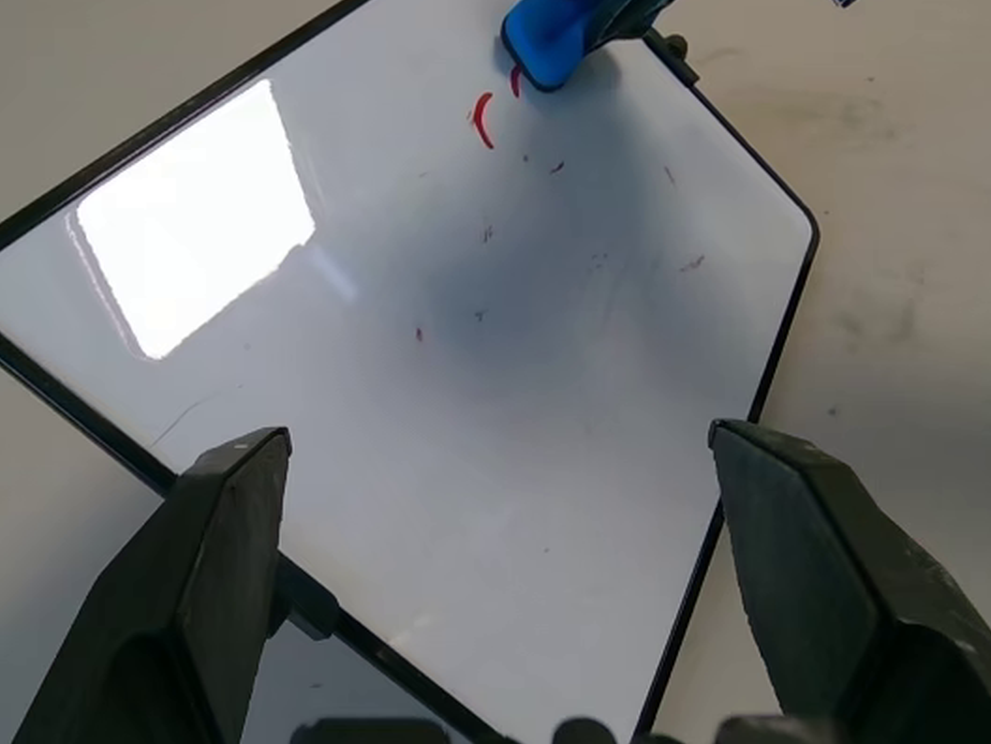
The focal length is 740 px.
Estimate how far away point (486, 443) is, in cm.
20.4
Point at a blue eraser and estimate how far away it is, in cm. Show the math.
Location: (544, 32)
Endpoints: (505, 24), (585, 44)
Apparent size = √((585 − 505)² + (44 − 24)²) = 82 px
Physical size ≈ 3.1 cm
Distance = focal length × physical size / apparent size = 740 × 3.1 / 82 = 28.0 cm
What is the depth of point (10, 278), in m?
0.158
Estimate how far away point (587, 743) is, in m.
0.061
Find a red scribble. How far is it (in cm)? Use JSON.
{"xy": [480, 107], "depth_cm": 25.2}
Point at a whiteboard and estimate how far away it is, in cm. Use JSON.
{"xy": [497, 332], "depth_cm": 22.1}
